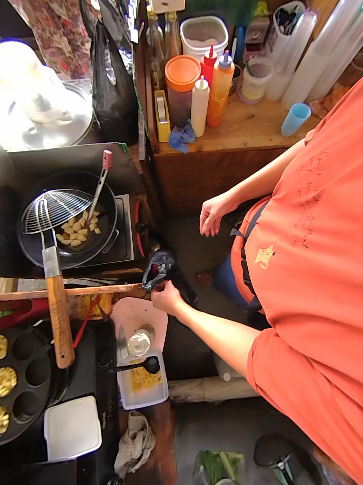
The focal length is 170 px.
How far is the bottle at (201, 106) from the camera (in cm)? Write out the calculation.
Endpoints: (203, 76), (195, 136)
Actual size ≈ 23.0 cm
Size in pixels = √((203 − 195)² + (136 − 76)²) = 61 px
Depth = focal length × actual size ÷ size in pixels = 170 × 23.0 ÷ 61 = 64.1 cm
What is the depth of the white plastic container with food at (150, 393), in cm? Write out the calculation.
Endpoints: (140, 358), (149, 406)
Actual size ≈ 16.5 cm
Size in pixels = √((149 − 140)² + (406 − 358)²) = 49 px
Depth = focal length × actual size ÷ size in pixels = 170 × 16.5 ÷ 49 = 57.2 cm
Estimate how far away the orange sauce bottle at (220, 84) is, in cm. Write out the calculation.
Endpoints: (227, 50), (211, 127)
Actual size ≈ 29.4 cm
Size in pixels = √((227 − 211)² + (127 − 50)²) = 79 px
Depth = focal length × actual size ÷ size in pixels = 170 × 29.4 ÷ 79 = 63.3 cm
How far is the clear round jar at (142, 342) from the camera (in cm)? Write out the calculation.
Endpoints: (150, 325), (130, 355)
Actual size ≈ 12.6 cm
Size in pixels = √((150 − 130)² + (355 − 325)²) = 36 px
Depth = focal length × actual size ÷ size in pixels = 170 × 12.6 ÷ 36 = 59.5 cm
